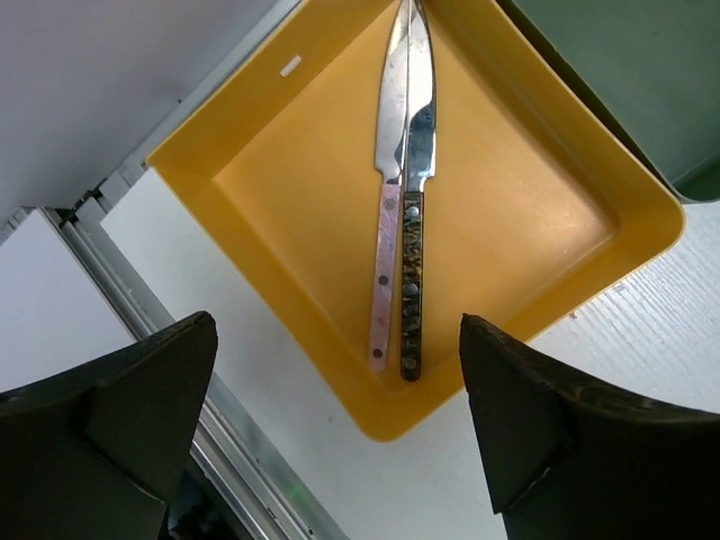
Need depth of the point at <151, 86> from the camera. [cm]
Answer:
It's 31.2 cm away.
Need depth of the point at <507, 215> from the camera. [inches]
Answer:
10.1 in, roughly.
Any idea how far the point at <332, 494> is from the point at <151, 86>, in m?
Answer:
Straight line: 0.313 m.
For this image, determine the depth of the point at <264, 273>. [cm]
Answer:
26.1 cm or so.
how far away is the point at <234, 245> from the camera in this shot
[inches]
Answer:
About 10.0 in.
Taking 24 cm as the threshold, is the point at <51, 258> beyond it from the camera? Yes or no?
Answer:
yes
